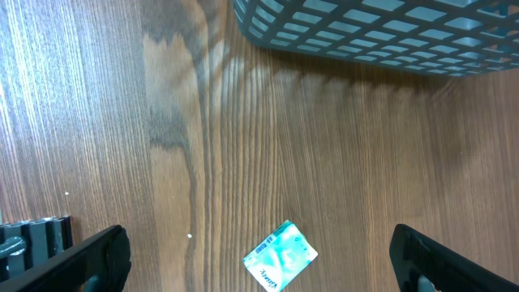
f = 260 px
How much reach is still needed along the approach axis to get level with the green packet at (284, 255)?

150 millimetres

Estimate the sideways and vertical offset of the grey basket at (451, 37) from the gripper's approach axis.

161 millimetres to the right, 58 millimetres up

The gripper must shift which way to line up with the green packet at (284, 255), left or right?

right

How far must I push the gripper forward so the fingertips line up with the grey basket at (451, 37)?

167 millimetres

